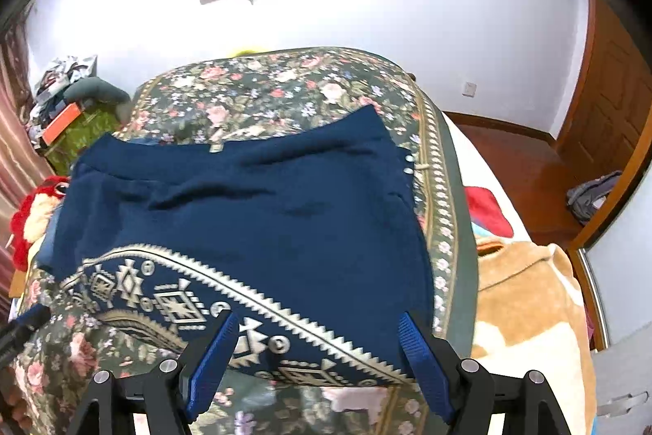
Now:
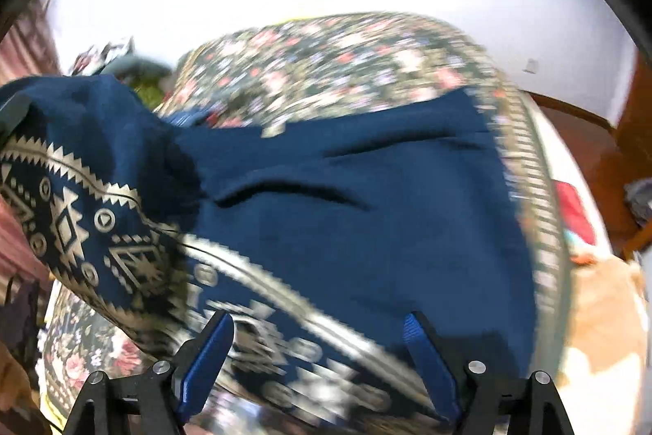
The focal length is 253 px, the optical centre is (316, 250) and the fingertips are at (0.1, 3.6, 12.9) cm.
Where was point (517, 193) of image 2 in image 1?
[423, 198]
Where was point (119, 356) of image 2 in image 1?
[77, 358]
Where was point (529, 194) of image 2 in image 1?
[434, 198]
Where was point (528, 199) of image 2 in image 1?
[433, 202]
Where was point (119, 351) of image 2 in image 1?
[76, 354]
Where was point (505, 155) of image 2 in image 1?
[417, 168]
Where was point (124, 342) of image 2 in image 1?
[81, 345]
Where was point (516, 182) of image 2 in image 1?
[423, 188]
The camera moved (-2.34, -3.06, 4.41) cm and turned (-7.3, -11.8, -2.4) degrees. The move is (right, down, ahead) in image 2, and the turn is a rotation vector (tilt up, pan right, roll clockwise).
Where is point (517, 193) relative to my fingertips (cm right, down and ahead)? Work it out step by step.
In image 1: (423, 198)
Lens distortion: too large to triangulate
Depth by eye ≈ 16.7 cm
Right of the camera ≈ 17.8 cm
Down from the camera ≈ -5.0 cm
Offset = (right, down, depth) - fingertips = (17.8, -5.0, 16.7) - (0.1, 3.6, 12.9) = (17.7, -8.6, 3.8) cm
If I closed now, would that point be between the fingertips? no
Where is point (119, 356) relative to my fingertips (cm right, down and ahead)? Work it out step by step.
In image 1: (77, 358)
Lens distortion: too large to triangulate
Depth by eye ≈ 21.4 cm
Right of the camera ≈ -23.5 cm
Down from the camera ≈ 12.6 cm
Offset = (right, down, depth) - fingertips = (-23.5, 12.6, 21.4) - (0.1, 3.6, 12.9) = (-23.6, 9.0, 8.5) cm
If I closed now, would that point be between the fingertips? no
